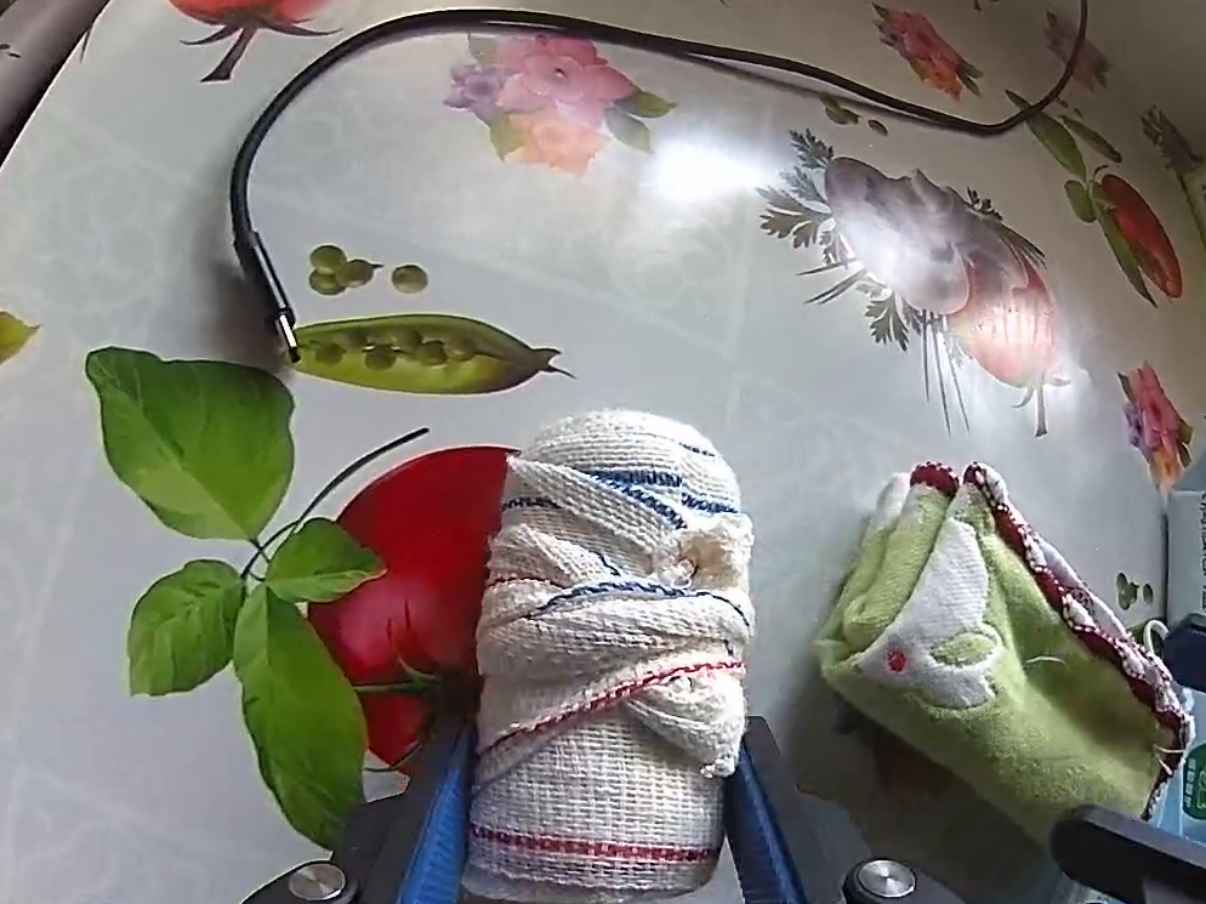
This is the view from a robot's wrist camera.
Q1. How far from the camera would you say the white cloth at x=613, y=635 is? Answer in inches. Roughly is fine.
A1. The camera is 4 in from the white cloth at x=613, y=635.

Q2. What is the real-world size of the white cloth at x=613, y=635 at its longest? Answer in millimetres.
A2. Looks like 72 mm.

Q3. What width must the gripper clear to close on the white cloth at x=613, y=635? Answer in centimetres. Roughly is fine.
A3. roughly 4 cm

